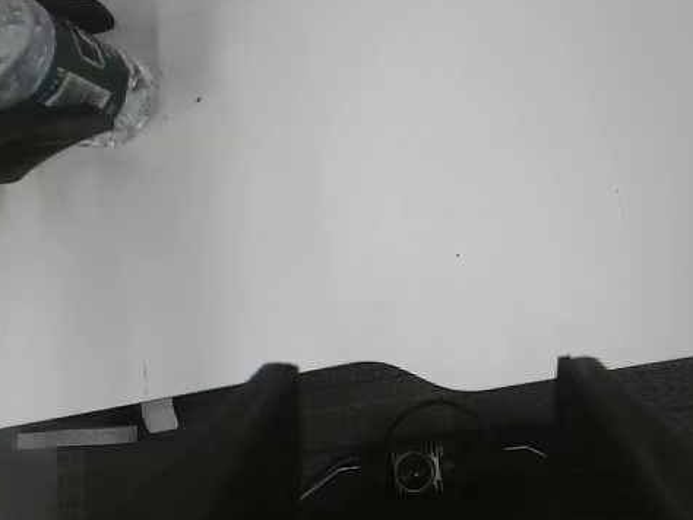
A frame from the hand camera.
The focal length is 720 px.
In which lateral direction, left or right, does the bottle sit relative to the gripper?
[1] right
[2] left
2

how much further forward from the gripper tips to the bottle
[1] 23 cm
[2] 37 cm
1

